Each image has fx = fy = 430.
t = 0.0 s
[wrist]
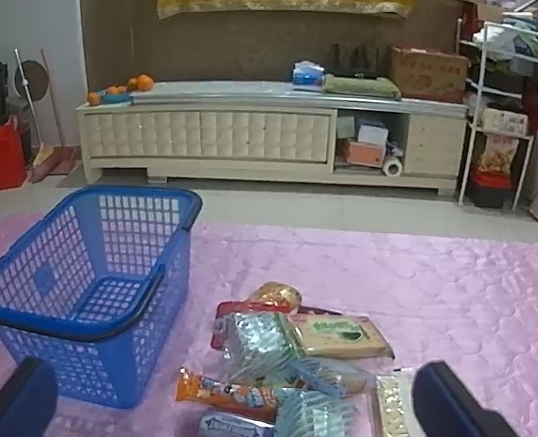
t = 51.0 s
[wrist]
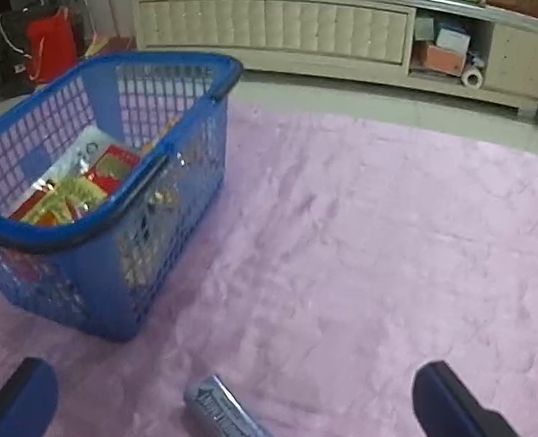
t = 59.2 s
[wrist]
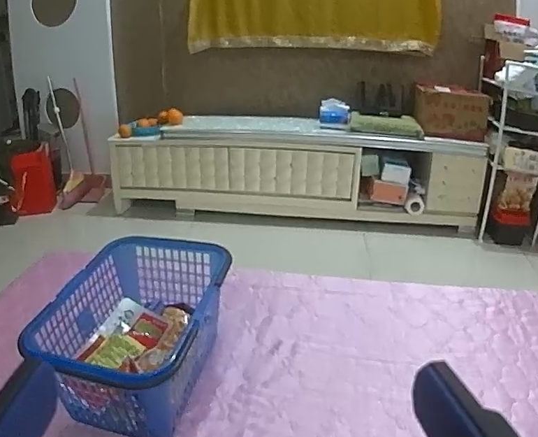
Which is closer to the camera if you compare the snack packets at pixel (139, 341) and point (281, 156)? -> The snack packets at pixel (139, 341).
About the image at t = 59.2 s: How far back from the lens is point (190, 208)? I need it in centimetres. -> 192.4 cm.
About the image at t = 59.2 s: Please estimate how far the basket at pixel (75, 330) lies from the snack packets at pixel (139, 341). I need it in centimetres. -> 7.4 cm.
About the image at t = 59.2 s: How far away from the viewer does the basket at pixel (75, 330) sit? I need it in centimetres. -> 43.7 cm.
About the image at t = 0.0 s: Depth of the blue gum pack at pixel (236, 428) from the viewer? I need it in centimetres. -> 33.4 cm.
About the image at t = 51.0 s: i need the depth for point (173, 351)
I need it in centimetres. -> 28.5 cm.
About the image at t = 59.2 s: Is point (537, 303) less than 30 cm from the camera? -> Nope.
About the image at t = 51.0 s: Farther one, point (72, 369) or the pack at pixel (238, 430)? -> Point (72, 369).
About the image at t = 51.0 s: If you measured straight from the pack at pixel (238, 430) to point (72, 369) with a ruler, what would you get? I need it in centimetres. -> 13.3 cm.
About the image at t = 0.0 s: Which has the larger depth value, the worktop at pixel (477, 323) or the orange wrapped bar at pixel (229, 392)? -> The worktop.
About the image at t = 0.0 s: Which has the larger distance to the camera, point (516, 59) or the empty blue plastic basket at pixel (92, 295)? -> Point (516, 59).
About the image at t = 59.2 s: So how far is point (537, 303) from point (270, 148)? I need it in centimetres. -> 128.9 cm.
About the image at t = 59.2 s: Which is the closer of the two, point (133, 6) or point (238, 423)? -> Point (238, 423).
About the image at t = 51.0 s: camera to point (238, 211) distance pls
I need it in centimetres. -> 38.7 cm.
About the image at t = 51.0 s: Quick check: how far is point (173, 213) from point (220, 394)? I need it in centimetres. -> 13.0 cm.
